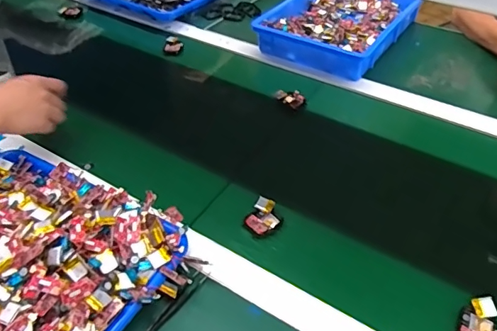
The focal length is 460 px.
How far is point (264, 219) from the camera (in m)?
0.59
